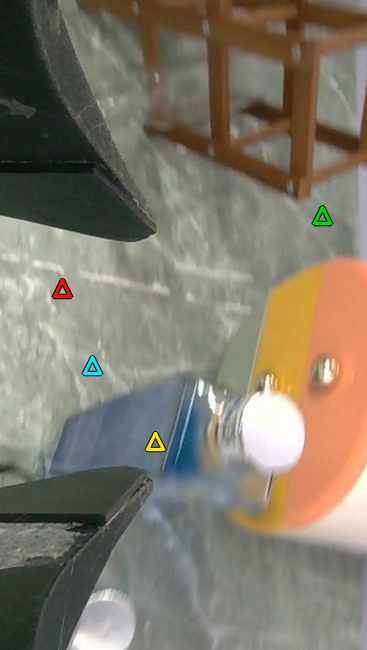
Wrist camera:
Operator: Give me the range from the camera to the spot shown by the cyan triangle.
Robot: Approx. 0.508 m
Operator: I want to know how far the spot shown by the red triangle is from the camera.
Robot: Approx. 0.515 m
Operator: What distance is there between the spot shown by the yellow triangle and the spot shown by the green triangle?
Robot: Approx. 0.525 m
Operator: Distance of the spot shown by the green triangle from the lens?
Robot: Approx. 0.691 m
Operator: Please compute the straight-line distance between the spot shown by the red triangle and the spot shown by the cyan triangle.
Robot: Approx. 0.081 m
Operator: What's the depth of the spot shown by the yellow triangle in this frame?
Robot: Approx. 0.249 m
